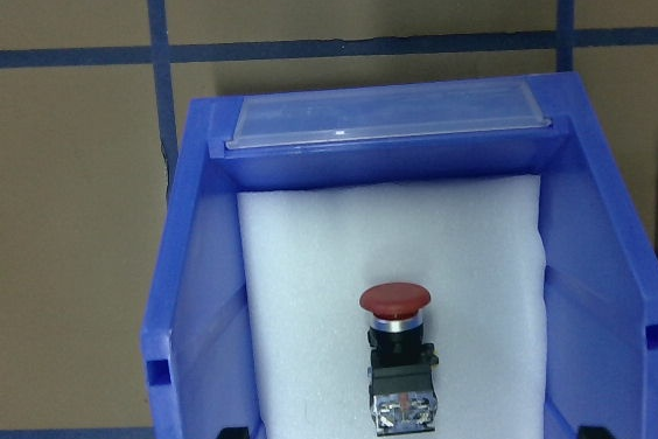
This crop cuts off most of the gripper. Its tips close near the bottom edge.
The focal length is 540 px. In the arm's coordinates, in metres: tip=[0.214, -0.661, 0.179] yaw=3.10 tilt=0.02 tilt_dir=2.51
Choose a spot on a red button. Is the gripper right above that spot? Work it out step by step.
Red button: at (392, 300)
Spot straight below the gripper: (398, 326)
Offset right in the image ≈ -0.003 m
Offset up in the image ≈ 0.014 m
Image right, in the arm's axes = (cos(yaw), sin(yaw)) = (cos(3.10), sin(3.10)) = (-0.999, 0.042)
Image up, in the arm's axes = (-sin(yaw), cos(yaw)) = (-0.042, -0.999)
Move = offset right · image right + offset up · image up = -0.003 · (-0.999, 0.042) + 0.014 · (-0.042, -0.999) = (0.002, -0.014) m
Target = tip + move = (0.214, -0.661) + (0.002, -0.014) = (0.216, -0.675) m
Distance to move = √(0.002² + (-0.014)²) = 0.014 m
Lined up (within 0.02 m)? 0.014 < 0.02, so yes
